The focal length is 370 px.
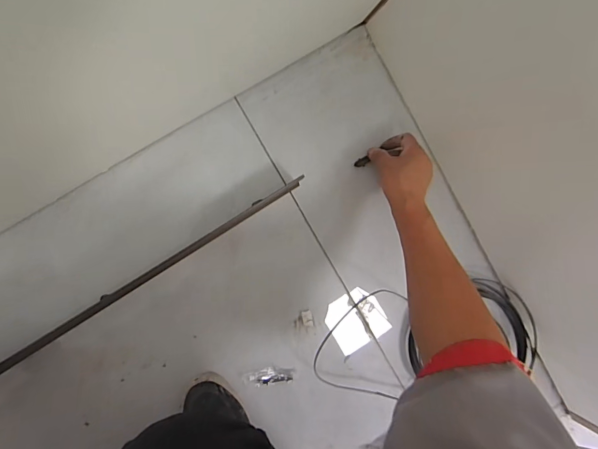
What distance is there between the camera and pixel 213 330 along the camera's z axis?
0.58 metres

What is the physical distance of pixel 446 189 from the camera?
67.0 cm

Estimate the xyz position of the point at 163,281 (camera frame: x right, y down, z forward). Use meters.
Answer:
(-0.211, 0.089, 0.555)

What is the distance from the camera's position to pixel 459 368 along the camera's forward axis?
0.35 m

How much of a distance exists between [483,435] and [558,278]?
1.389ft

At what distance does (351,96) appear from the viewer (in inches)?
23.60

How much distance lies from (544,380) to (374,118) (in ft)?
1.99

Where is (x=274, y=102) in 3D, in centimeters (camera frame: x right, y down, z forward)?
(-4.0, -19.4, 57.8)

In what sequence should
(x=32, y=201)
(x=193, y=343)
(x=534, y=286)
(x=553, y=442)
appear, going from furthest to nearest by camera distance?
(x=534, y=286) > (x=193, y=343) > (x=32, y=201) > (x=553, y=442)

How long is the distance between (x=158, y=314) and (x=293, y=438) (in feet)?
1.03

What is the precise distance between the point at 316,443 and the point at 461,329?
39.8 centimetres

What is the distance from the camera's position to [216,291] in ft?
1.91

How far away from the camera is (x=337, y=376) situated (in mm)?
629

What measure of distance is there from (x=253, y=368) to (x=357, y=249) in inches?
10.33

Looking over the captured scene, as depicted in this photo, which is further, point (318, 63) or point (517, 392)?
point (318, 63)

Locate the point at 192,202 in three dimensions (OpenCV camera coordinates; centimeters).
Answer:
(-16.7, -3.4, 55.9)

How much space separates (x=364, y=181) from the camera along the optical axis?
2.025 ft

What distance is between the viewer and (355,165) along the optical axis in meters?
0.61

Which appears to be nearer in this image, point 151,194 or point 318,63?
point 151,194

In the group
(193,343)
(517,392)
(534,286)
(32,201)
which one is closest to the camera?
(517,392)

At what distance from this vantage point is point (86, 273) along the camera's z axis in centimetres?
54.8

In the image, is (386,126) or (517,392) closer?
(517,392)

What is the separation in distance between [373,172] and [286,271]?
0.22 metres
